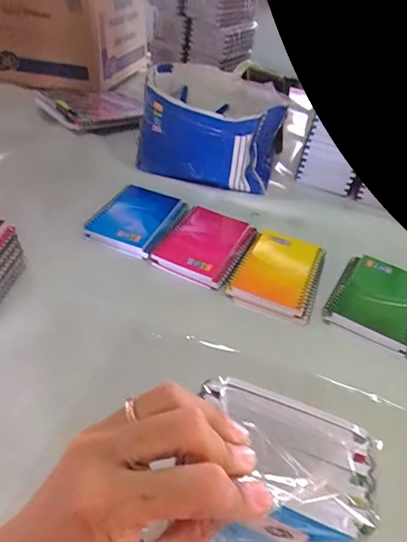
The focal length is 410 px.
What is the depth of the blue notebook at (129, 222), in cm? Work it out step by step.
Endpoints: (84, 233), (186, 205)
Physical size ≈ 14.1 cm
Size in pixels = √((186 - 84)² + (233 - 205)²) = 106 px
Depth = focal length × physical size / size in pixels = 410 × 14.1 / 106 = 54.5 cm
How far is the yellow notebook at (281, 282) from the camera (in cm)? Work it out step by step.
Endpoints: (232, 275), (315, 300)
Physical size ≈ 10.5 cm
Size in pixels = √((315 - 232)² + (300 - 275)²) = 87 px
Depth = focal length × physical size / size in pixels = 410 × 10.5 / 87 = 49.5 cm
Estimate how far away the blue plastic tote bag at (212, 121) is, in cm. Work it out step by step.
Endpoints: (143, 93), (284, 122)
Physical size ≈ 22.9 cm
Size in pixels = √((284 - 143)² + (122 - 93)²) = 144 px
Depth = focal length × physical size / size in pixels = 410 × 22.9 / 144 = 65.2 cm
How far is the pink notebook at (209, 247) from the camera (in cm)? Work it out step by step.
Endpoints: (223, 214), (181, 276)
Physical size ≈ 9.5 cm
Size in pixels = √((223 - 181)² + (276 - 214)²) = 75 px
Depth = focal length × physical size / size in pixels = 410 × 9.5 / 75 = 51.9 cm
